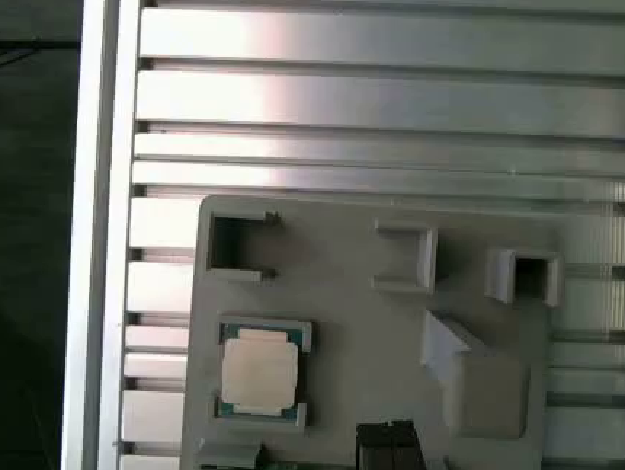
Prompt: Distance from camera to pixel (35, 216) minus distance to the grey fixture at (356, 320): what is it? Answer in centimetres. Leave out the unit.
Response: 90.5

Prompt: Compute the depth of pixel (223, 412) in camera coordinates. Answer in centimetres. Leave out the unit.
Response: 34.5

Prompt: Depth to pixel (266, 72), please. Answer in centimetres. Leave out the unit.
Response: 36.3

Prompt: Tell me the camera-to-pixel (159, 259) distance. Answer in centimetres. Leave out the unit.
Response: 37.1

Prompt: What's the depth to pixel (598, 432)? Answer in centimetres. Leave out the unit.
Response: 34.5

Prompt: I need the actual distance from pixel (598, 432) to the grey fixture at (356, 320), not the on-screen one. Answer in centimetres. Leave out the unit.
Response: 16.5

